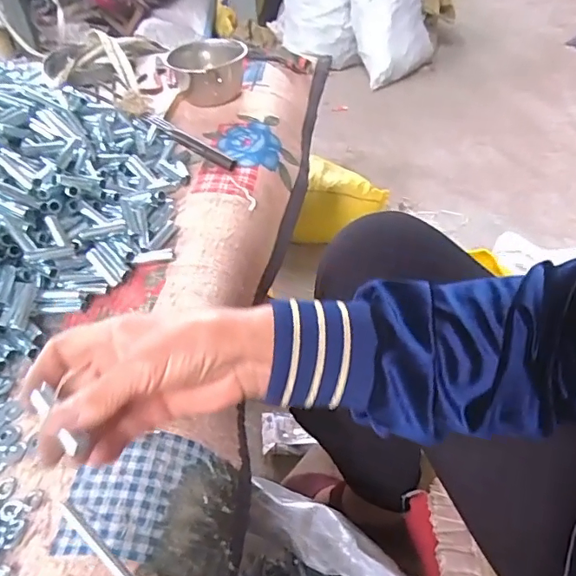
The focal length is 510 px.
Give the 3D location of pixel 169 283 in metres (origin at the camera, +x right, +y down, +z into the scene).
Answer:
(-0.110, -0.004, 0.472)

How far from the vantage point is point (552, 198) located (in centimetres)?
144.5

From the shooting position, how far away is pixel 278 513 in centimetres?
46.8

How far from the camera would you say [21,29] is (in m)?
2.39

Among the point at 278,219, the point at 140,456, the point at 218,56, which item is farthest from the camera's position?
the point at 218,56

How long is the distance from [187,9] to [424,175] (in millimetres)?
1414

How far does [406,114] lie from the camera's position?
187.9 centimetres

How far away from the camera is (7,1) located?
91.64 inches

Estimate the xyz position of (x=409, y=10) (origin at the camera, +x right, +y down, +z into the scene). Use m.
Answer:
(0.501, -1.147, 2.096)

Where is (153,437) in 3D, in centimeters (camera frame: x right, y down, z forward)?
(-9.4, 10.4, 35.3)

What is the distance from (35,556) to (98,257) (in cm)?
26.6

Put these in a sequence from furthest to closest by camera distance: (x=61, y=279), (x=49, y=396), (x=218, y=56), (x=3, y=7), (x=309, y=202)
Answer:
1. (x=3, y=7)
2. (x=309, y=202)
3. (x=218, y=56)
4. (x=61, y=279)
5. (x=49, y=396)

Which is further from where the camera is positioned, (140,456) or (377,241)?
(377,241)

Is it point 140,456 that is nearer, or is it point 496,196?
point 140,456

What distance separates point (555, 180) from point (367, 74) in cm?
95.2

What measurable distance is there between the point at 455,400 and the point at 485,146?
1.61 m

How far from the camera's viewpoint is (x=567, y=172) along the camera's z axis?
61.96 inches

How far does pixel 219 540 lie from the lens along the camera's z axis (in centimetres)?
35.0

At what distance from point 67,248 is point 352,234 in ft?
0.90

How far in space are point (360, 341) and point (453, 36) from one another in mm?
2454

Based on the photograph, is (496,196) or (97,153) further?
(496,196)

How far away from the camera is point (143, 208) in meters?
0.53

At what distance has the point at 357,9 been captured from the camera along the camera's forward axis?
81.14 inches
